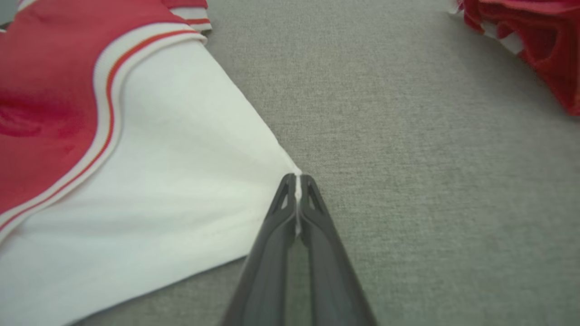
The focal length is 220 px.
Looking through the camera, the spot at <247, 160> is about 112 mm away.
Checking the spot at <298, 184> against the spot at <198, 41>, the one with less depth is the spot at <298, 184>.
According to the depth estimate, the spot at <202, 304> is 83 mm from the camera.
